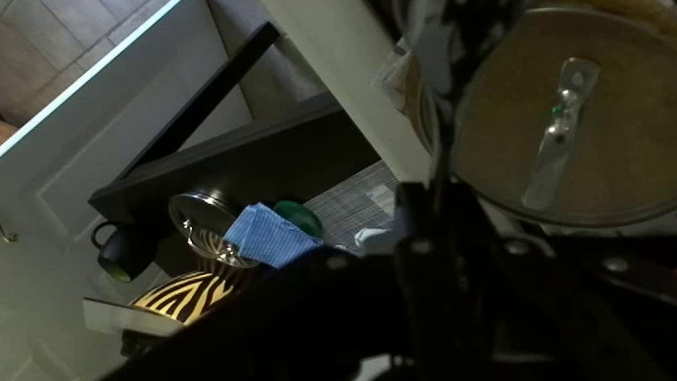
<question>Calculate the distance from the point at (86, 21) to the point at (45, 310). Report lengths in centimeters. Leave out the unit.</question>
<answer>97.2</answer>
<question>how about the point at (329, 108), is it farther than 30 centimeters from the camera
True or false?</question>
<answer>True</answer>
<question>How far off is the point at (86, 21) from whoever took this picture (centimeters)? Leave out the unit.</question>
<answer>185.3</answer>
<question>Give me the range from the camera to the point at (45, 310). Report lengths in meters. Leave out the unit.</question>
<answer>1.312</answer>
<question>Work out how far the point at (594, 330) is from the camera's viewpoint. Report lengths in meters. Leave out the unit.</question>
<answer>0.097</answer>
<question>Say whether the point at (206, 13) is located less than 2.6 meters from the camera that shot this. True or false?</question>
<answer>True</answer>
